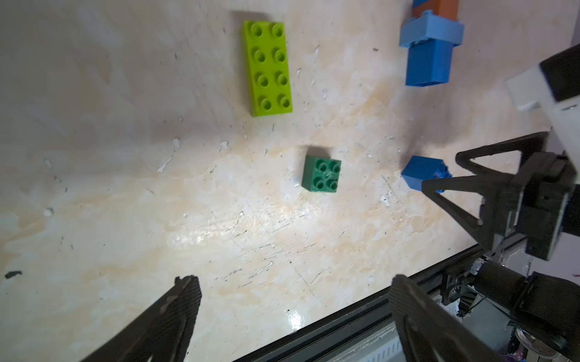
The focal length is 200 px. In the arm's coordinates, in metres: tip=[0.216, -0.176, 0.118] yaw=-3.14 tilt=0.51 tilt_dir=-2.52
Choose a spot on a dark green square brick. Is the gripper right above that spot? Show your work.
Dark green square brick: at (321, 169)
Where the gripper would land: (244, 211)
Error right in the picture ≈ 0.070 m
Error up in the picture ≈ 0.036 m
Picture right, in the arm's axes = (cos(yaw), sin(yaw)) = (cos(-3.14), sin(-3.14)) = (-1.000, -0.002)
Picture up, in the arm's axes = (-sin(yaw), cos(yaw)) = (0.002, -1.000)
Move = error right × picture right + error up × picture up = 0.070 × (-1.000, -0.002) + 0.036 × (0.002, -1.000) = (-0.070, -0.036) m
New position = tip + move = (0.216, -0.176) + (-0.070, -0.036) = (0.146, -0.212) m
Distance to move = √((-0.070)² + (-0.036)²) = 0.079 m
Lined up (within 0.02 m)? 0.079 ≥ 0.02, so no
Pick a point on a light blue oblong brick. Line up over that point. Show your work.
Light blue oblong brick: at (432, 26)
Where the gripper would land: (244, 211)
Error right in the picture ≈ 0.188 m
Error up in the picture ≈ 0.168 m
Picture right, in the arm's axes = (cos(yaw), sin(yaw)) = (cos(-3.14), sin(-3.14)) = (-1.000, -0.002)
Picture up, in the arm's axes = (-sin(yaw), cos(yaw)) = (0.002, -1.000)
Move = error right × picture right + error up × picture up = 0.188 × (-1.000, -0.002) + 0.168 × (0.002, -1.000) = (-0.188, -0.168) m
New position = tip + move = (0.216, -0.176) + (-0.188, -0.168) = (0.028, -0.344) m
Distance to move = √((-0.188)² + (-0.168)²) = 0.252 m
Lined up already (within 0.02 m)? 0.252 ≥ 0.02, so no
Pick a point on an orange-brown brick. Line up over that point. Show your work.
Orange-brown brick: at (442, 11)
Where the gripper would land: (244, 211)
Error right in the picture ≈ 0.202 m
Error up in the picture ≈ 0.184 m
Picture right, in the arm's axes = (cos(yaw), sin(yaw)) = (cos(-3.14), sin(-3.14)) = (-1.000, -0.002)
Picture up, in the arm's axes = (-sin(yaw), cos(yaw)) = (0.002, -1.000)
Move = error right × picture right + error up × picture up = 0.202 × (-1.000, -0.002) + 0.184 × (0.002, -1.000) = (-0.202, -0.184) m
New position = tip + move = (0.216, -0.176) + (-0.202, -0.184) = (0.014, -0.360) m
Distance to move = √((-0.202)² + (-0.184)²) = 0.273 m
Lined up already (within 0.02 m)? 0.273 ≥ 0.02, so no
